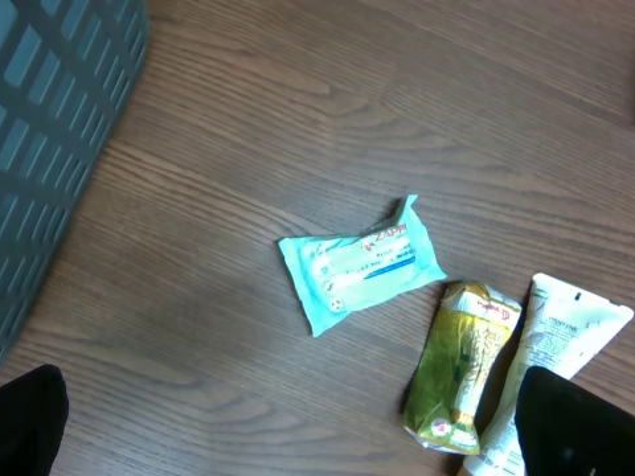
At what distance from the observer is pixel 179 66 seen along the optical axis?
0.368m

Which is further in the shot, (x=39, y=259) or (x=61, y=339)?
(x=61, y=339)

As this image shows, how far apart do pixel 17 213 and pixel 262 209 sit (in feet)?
0.613

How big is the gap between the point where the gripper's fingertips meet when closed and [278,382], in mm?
288

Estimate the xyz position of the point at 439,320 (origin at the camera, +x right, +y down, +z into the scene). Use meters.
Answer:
(0.105, 0.072, 0.382)

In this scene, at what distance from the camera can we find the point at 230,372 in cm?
36.1

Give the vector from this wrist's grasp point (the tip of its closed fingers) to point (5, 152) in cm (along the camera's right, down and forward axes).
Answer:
(-14.3, -7.6, 10.2)

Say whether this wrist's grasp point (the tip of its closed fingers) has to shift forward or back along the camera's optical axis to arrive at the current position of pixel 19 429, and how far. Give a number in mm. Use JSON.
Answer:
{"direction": "back", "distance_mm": 19}

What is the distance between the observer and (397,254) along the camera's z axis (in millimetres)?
357

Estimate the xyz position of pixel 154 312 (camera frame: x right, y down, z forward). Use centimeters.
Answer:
(-13.8, 6.3, 35.3)

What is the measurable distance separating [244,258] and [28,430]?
0.952 feet

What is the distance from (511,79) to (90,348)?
451mm

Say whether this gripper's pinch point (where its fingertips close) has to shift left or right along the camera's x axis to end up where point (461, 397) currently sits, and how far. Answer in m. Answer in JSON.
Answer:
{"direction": "right", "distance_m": 0.119}

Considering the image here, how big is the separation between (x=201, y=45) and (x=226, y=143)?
91mm

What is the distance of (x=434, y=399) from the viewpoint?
35.3 centimetres

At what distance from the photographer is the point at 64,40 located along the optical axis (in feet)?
0.674

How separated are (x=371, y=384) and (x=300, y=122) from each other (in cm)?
24.0

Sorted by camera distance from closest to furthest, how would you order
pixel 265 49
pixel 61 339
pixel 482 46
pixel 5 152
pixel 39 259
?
1. pixel 5 152
2. pixel 39 259
3. pixel 61 339
4. pixel 265 49
5. pixel 482 46

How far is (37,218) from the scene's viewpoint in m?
0.266

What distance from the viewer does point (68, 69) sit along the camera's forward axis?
22.2cm

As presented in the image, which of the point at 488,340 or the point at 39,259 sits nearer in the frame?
the point at 39,259

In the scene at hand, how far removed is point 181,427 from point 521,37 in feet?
1.559

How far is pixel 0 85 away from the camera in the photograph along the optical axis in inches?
6.73

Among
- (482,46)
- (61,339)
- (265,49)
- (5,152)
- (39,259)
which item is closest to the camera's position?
(5,152)

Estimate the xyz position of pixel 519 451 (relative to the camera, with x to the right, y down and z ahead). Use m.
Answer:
(0.041, 0.043, 0.089)

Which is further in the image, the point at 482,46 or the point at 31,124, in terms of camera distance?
the point at 482,46

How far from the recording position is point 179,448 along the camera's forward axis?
35.1 centimetres
